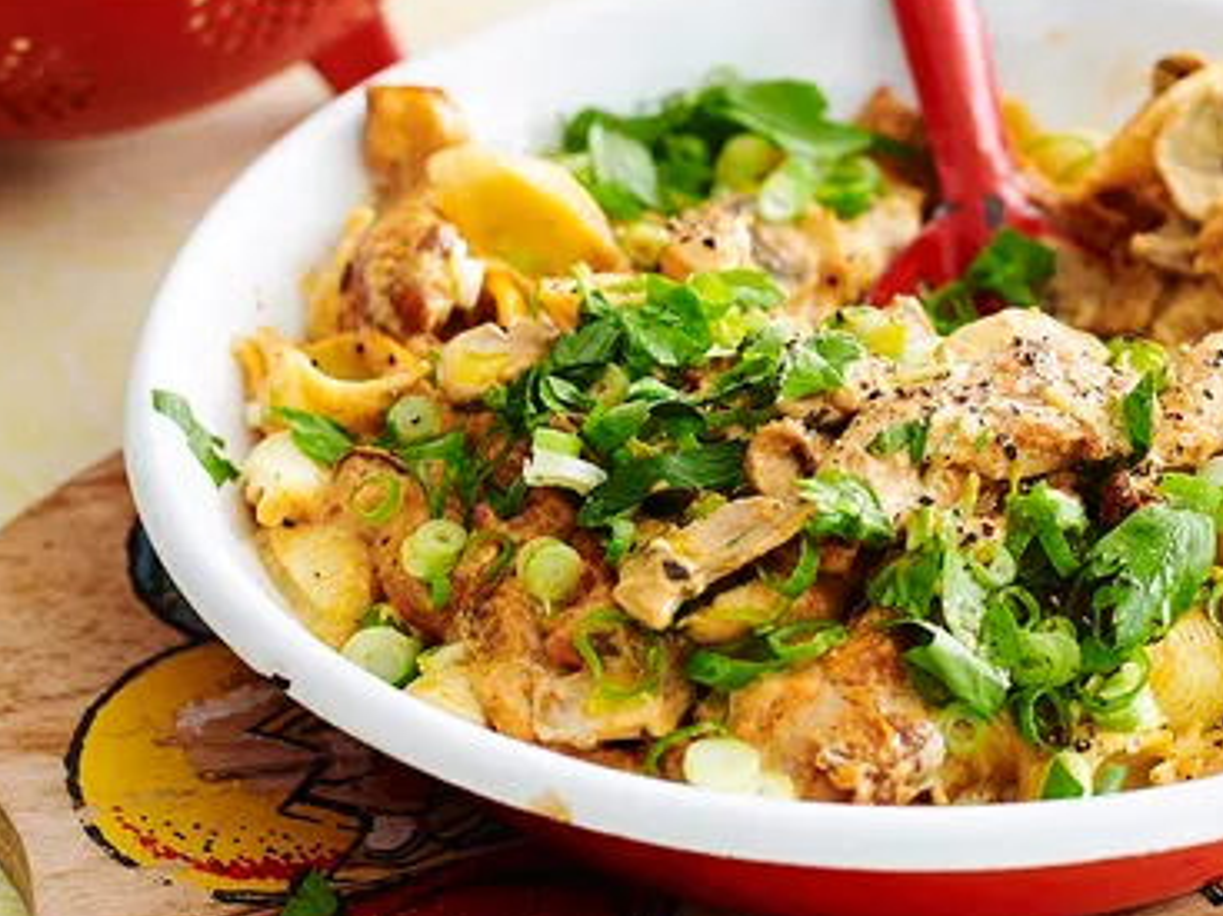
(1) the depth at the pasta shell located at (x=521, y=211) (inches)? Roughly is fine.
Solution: It's about 29 inches away.
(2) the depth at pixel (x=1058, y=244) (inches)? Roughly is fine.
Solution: It's about 30 inches away.
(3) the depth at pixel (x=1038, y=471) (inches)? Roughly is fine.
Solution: It's about 26 inches away.
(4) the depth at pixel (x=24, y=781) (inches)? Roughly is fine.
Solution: It's about 27 inches away.
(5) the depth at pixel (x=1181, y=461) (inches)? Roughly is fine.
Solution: It's about 26 inches away.
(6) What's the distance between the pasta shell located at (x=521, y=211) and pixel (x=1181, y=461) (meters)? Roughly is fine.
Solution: 0.13 meters or so.
